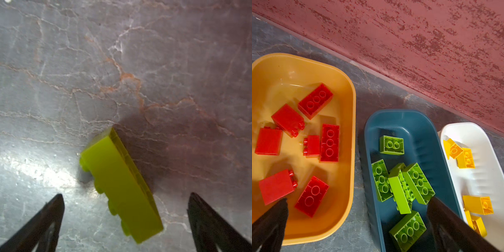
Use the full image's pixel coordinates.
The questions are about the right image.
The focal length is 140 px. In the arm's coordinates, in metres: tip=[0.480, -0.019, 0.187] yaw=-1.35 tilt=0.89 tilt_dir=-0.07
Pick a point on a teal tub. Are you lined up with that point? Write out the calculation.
Teal tub: at (415, 124)
Where the gripper would land if it went straight down: (325, 194)
Offset right in the picture ≈ 0.187 m
Offset up in the picture ≈ 0.129 m
Picture right, in the arm's axes = (cos(yaw), sin(yaw)) = (cos(-1.35), sin(-1.35)) = (0.219, -0.976)
Picture up, in the arm's axes = (-sin(yaw), cos(yaw)) = (0.976, 0.219)
Move = offset right × picture right + offset up × picture up = 0.187 × (0.219, -0.976) + 0.129 × (0.976, 0.219) = (0.167, -0.154) m
New position = tip + move = (0.480, -0.019) + (0.167, -0.154) = (0.647, -0.173) m
Length of the move = √(0.167² + (-0.154)²) = 0.227 m
Lined up (within 0.02 m)? 0.227 ≥ 0.02, so no
